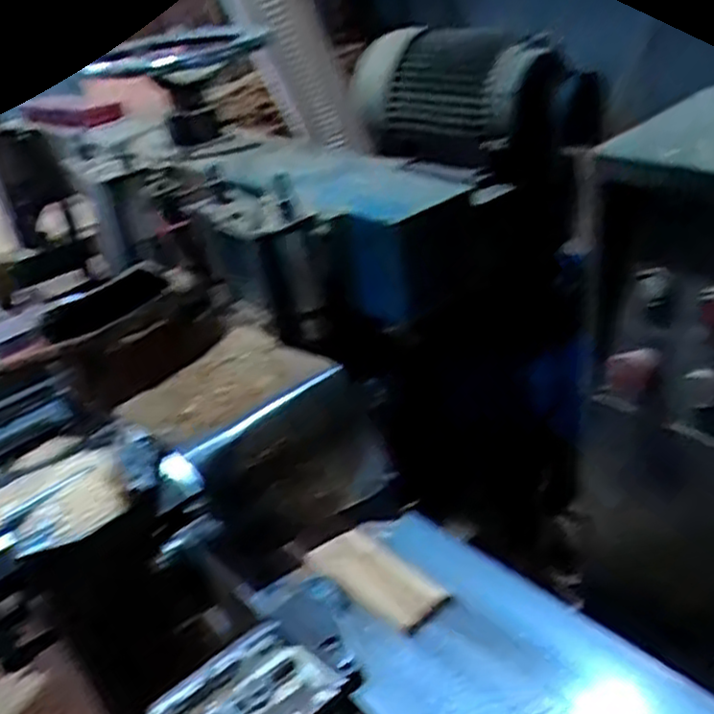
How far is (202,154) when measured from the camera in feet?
3.891

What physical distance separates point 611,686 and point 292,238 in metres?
0.561

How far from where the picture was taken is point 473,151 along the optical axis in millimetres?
969

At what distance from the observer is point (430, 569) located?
0.815m

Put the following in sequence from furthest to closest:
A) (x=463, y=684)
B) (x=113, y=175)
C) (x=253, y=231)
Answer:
1. (x=113, y=175)
2. (x=253, y=231)
3. (x=463, y=684)

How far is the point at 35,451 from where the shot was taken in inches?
44.83

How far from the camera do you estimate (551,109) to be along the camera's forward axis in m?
0.929

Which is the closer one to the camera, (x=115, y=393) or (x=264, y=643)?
(x=264, y=643)

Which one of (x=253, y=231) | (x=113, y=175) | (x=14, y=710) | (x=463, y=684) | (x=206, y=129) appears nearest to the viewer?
(x=463, y=684)

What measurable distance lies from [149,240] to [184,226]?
288 millimetres

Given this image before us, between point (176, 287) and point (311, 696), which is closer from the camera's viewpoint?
point (311, 696)

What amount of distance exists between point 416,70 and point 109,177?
48.6 centimetres

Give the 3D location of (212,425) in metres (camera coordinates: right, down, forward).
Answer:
(-0.156, 0.074, 0.817)

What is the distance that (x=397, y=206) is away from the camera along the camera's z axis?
916mm

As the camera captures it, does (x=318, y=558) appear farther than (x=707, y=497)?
Yes

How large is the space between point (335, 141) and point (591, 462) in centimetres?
94.3

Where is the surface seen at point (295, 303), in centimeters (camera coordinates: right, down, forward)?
(-7.3, -6.3, 89.2)

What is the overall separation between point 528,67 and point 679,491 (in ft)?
1.822

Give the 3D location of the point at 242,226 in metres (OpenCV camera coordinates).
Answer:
(-0.135, -0.154, 0.893)

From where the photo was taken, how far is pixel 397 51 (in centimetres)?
104.0

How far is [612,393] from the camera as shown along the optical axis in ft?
2.202

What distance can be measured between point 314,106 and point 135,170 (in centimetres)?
42.9

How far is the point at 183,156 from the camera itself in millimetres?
1204
